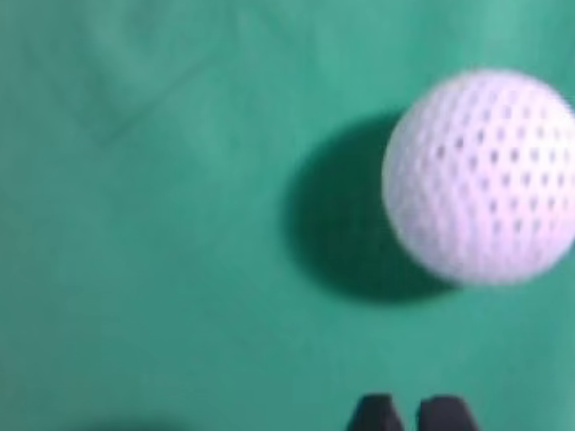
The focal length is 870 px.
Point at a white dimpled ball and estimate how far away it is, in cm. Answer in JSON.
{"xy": [490, 174], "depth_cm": 14.9}
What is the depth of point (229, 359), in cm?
19.2
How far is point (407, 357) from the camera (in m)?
0.191
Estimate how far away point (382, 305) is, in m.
0.191
